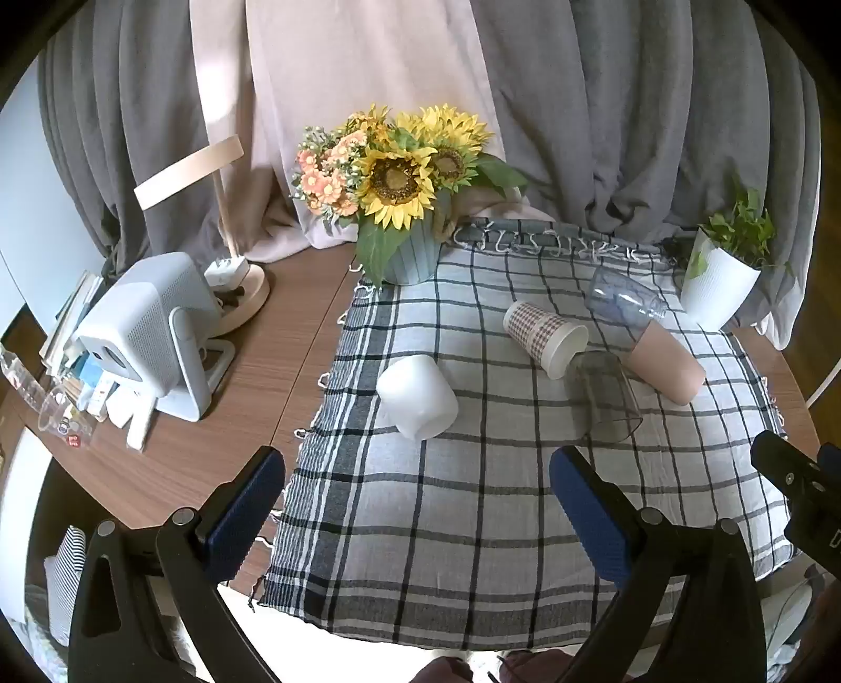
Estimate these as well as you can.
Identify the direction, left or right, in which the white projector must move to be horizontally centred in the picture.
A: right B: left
A
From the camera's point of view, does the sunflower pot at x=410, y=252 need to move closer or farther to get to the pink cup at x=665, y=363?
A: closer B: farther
A
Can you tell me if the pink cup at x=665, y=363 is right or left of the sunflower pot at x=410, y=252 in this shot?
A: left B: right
B
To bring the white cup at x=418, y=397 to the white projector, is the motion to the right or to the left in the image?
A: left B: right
A
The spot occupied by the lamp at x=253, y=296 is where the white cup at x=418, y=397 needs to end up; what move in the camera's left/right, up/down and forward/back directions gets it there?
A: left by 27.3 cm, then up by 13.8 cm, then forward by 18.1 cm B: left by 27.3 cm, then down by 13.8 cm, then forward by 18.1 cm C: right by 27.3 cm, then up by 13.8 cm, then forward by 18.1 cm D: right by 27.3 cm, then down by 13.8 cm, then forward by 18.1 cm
A
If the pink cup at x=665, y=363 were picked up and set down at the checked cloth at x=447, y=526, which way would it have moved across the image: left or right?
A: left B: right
A
